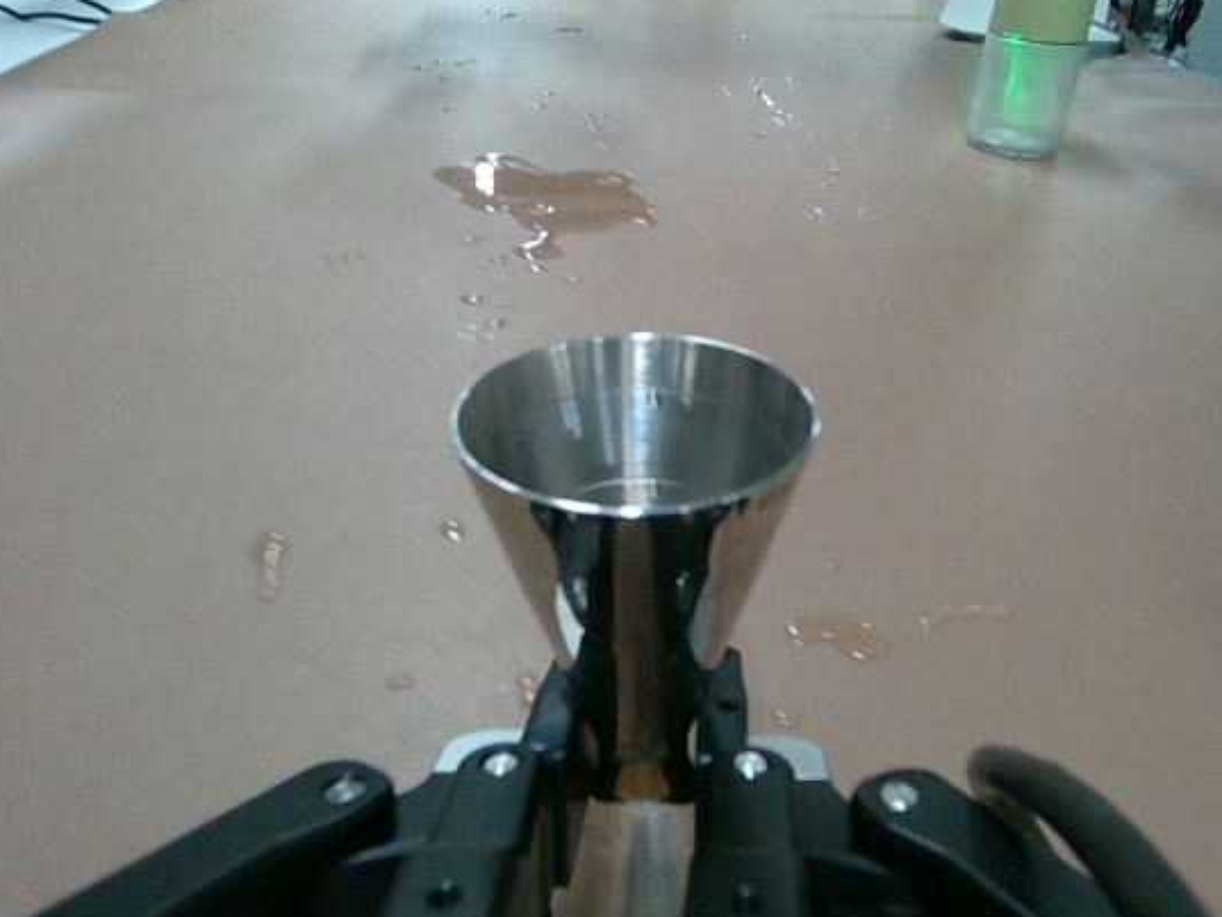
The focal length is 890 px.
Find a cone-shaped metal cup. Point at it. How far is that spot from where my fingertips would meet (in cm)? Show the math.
Where the fingertips would meet: at (645, 729), depth ≈ 16.4 cm
Cone-shaped metal cup: at (636, 460), depth ≈ 13.2 cm
Forward = object depth - fingertip depth = 13.2 - 16.4 = -3.2 cm
Right of the fingertips ≈ 0.1 cm
Down from the fingertips ≈ -5.3 cm
Straight-line distance = √(forward² + right² + down²) = √((-3.2)² + 0.1² + (-5.3)²) = 6.2 cm
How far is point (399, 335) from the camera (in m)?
0.385
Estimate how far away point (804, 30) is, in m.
1.073
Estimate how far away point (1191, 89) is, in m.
0.908
